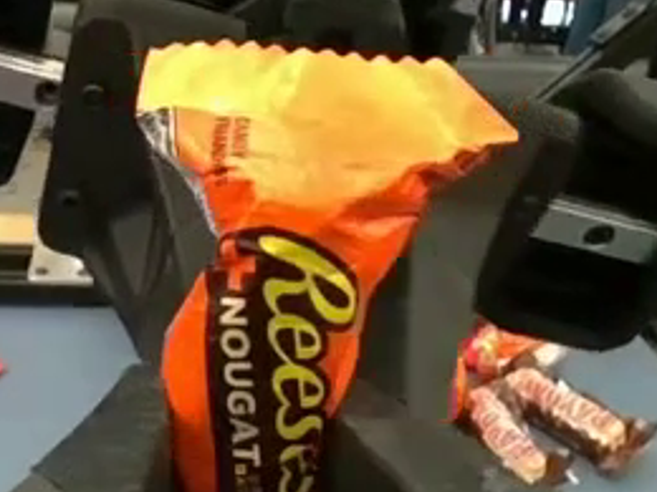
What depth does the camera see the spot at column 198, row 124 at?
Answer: About 92 mm.
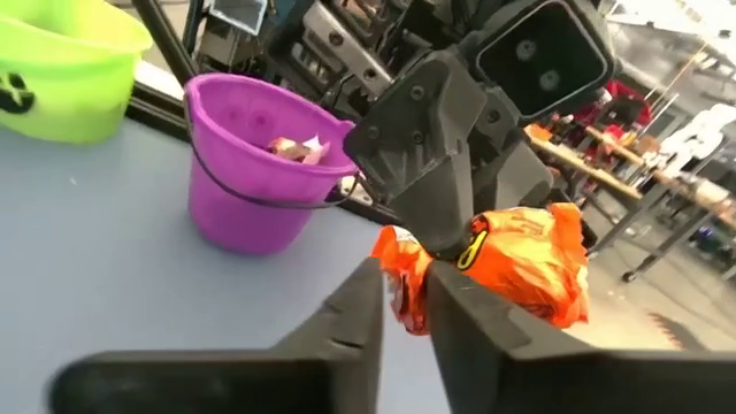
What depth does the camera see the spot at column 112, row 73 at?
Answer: About 359 mm.
